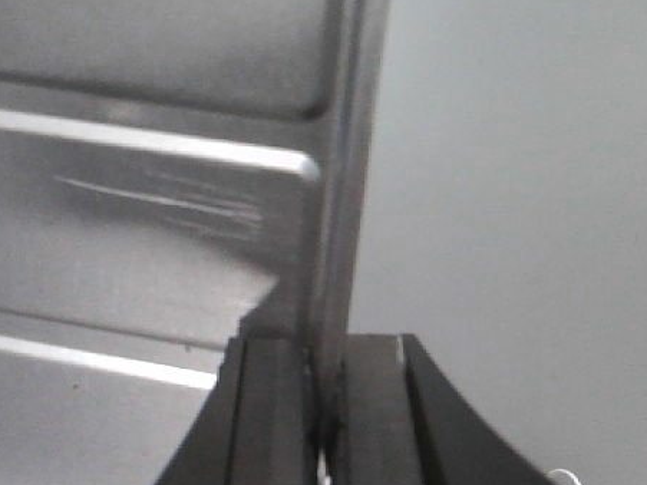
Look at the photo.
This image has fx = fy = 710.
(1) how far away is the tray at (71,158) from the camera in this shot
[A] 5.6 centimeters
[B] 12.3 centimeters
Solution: [B] 12.3 centimeters
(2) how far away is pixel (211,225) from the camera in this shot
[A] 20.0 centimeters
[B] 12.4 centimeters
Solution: [B] 12.4 centimeters
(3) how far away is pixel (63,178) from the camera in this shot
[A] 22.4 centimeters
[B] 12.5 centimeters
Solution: [B] 12.5 centimeters
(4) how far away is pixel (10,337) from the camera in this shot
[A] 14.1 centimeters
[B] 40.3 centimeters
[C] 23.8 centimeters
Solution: [A] 14.1 centimeters
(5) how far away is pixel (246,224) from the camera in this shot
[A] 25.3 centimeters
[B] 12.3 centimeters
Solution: [B] 12.3 centimeters
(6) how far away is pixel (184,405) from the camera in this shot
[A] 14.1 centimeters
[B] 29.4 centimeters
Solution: [A] 14.1 centimeters
